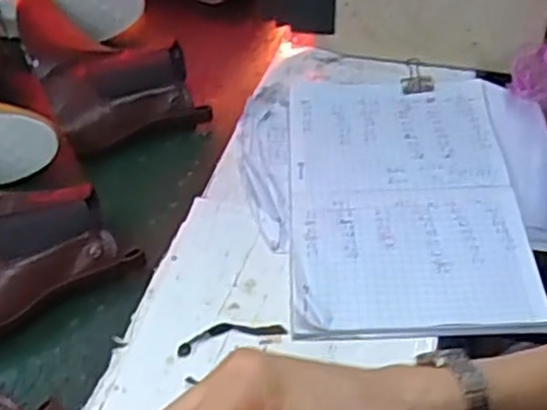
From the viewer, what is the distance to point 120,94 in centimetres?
77.1

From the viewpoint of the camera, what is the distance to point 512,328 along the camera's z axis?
0.54 m

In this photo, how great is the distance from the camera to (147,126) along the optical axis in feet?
2.54

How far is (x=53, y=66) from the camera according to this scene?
0.79 m

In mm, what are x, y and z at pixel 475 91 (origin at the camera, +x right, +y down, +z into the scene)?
(214, -120, 747)

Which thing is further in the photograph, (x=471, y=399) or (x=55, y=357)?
(x=55, y=357)

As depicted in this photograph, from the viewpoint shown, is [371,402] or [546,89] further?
[546,89]

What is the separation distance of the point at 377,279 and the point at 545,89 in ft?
0.89

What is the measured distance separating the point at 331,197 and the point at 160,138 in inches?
8.93

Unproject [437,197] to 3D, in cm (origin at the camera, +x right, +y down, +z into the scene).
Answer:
(15.0, -0.7, 64.2)

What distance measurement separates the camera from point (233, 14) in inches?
38.41

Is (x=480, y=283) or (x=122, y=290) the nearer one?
(x=480, y=283)

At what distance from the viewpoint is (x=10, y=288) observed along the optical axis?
1.944 ft

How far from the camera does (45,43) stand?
0.81 meters

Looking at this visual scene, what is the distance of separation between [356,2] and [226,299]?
0.38 m

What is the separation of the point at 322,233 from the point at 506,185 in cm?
18.1

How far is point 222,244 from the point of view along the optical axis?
2.035 feet

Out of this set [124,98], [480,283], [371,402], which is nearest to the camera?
[371,402]

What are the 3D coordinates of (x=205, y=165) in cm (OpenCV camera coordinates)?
(-7.1, -4.2, 76.4)

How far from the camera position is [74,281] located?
61.8 cm

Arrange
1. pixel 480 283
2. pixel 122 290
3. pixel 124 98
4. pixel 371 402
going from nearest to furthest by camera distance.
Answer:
1. pixel 371 402
2. pixel 480 283
3. pixel 122 290
4. pixel 124 98

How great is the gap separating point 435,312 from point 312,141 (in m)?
0.23

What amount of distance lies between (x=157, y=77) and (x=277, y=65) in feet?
0.44
